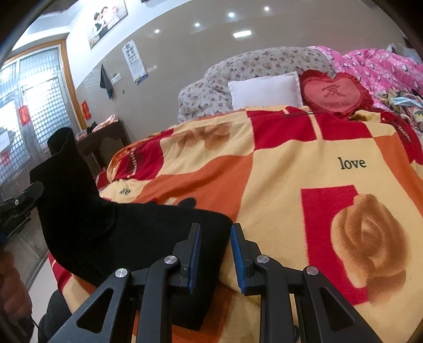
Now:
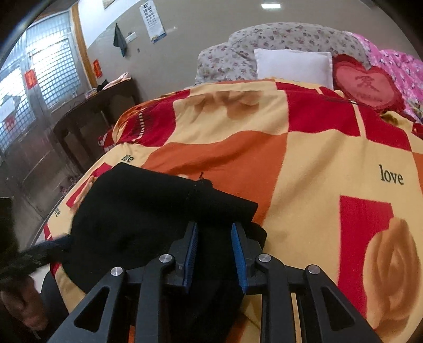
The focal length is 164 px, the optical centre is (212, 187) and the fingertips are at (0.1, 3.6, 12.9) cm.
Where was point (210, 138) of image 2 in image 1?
[193, 168]
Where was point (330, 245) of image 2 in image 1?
[295, 227]
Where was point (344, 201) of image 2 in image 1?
[304, 192]
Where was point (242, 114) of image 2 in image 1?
[217, 143]
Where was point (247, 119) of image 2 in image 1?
[221, 148]
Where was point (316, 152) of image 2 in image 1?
[277, 161]
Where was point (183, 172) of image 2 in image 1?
[172, 195]
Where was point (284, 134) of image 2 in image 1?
[250, 153]
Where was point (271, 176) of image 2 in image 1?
[241, 186]
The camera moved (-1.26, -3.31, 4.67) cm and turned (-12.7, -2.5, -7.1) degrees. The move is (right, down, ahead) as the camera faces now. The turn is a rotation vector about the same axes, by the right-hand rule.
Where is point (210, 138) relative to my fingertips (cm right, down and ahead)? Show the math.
Same point in image 1: (193, 168)
Lens distortion: small
Without the rotation = (193, 168) rotated by (12.7, 2.5, 7.1) degrees = (204, 128)
Parallax in y = 128 − 138 = -10 px
Pixels from centre = 128 − 187 = -59 px
Depth = (focal length × move down − pixels from centre × move ahead) ÷ parallax = (164 × (-3.31) − (-59) × 4.67) ÷ (-10) = (-542.84 − (-275.53)) ÷ (-10) = -267.31 ÷ (-10) = 26.7 cm
Right of the camera ≈ -0.4 cm
Down from the camera ≈ -8.2 cm
From the fingertips = (right, down, depth) − fingertips = (-0.4, -8.2, 26.7) − (0.1, 3.6, 12.9) = (-0.5, -11.8, 13.8) cm
Between the fingers? no
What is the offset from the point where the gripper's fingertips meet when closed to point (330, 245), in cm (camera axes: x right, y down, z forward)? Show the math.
Same point in image 1: (295, 227)
Lens distortion: too large to triangulate
Depth ≈ 11.0 cm
Right of the camera ≈ 10.5 cm
Down from the camera ≈ 5.2 cm
From the fingertips = (right, down, depth) − fingertips = (10.5, 5.2, 11.0) − (0.1, 3.6, 12.9) = (10.4, 1.6, -1.9) cm
Between the fingers? no
